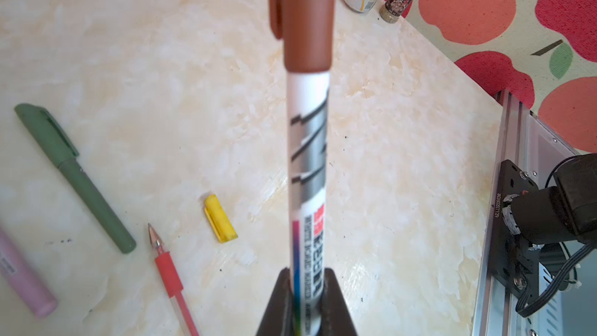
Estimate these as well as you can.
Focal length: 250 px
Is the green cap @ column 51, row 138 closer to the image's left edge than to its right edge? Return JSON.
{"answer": "yes"}
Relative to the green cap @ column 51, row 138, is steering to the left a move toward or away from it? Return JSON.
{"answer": "toward"}
